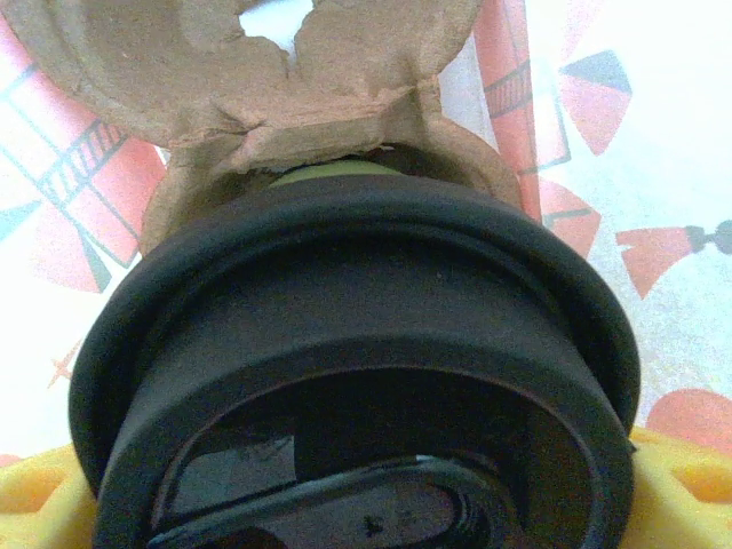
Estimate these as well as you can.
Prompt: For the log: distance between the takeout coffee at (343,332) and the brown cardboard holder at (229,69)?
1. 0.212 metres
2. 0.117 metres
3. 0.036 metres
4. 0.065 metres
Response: 2

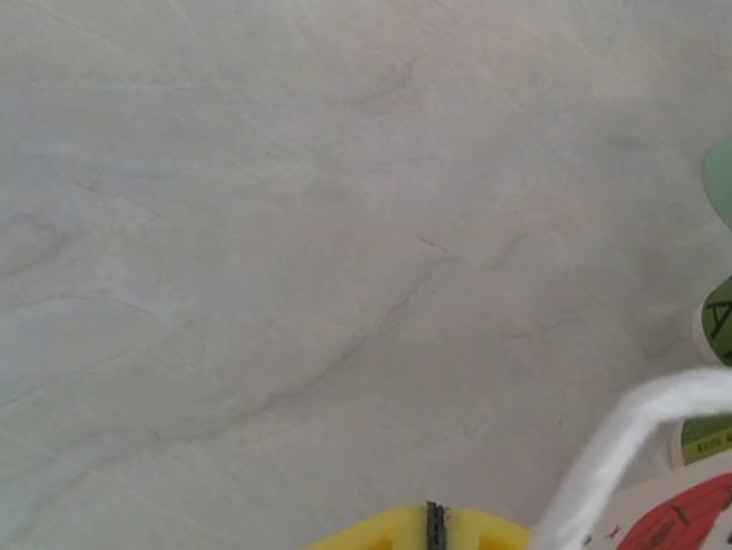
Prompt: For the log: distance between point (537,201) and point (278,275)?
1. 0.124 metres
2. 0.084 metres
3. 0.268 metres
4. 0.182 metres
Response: 4

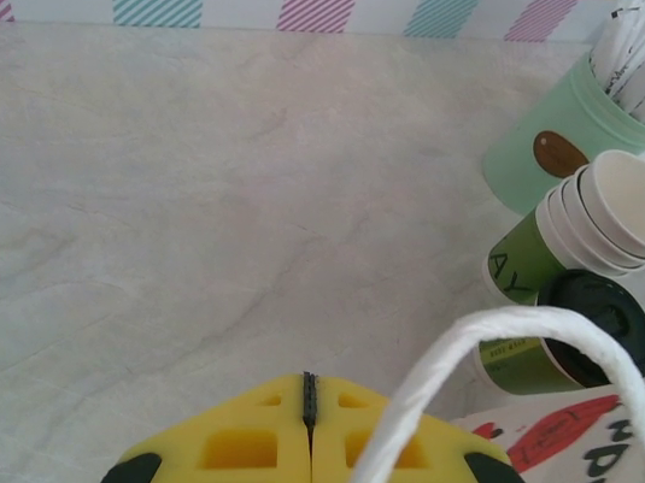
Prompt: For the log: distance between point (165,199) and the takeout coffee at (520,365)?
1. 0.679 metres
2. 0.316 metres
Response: 2

